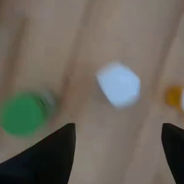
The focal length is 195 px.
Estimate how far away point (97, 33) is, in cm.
29.0
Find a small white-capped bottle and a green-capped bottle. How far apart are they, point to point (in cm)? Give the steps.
Small white-capped bottle: pixel (118, 84), depth ≈ 21.6 cm
Green-capped bottle: pixel (22, 113), depth ≈ 20.0 cm
Offset across the image ≈ 10.5 cm
Depth offset = 21.6 − 20.0 = 1.6 cm
Total distance = √(offset across the image² + depth offset²) = √(10.5² + 1.6²) = 10.6 cm
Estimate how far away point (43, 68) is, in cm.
28.8
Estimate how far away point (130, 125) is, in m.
0.312
